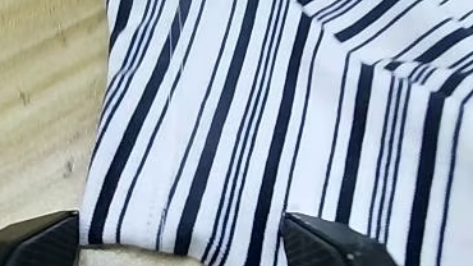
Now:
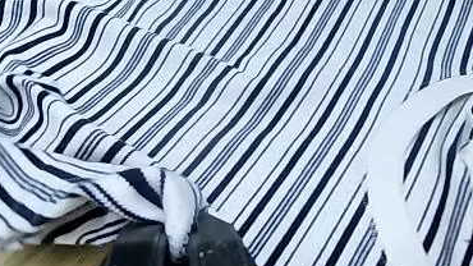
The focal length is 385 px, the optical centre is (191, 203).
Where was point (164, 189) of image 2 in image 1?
moved
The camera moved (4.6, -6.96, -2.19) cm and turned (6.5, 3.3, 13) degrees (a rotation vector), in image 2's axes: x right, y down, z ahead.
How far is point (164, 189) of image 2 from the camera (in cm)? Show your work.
Same point in image 1: it moved, so can't triangulate
Depth by eye: about 9.4 cm
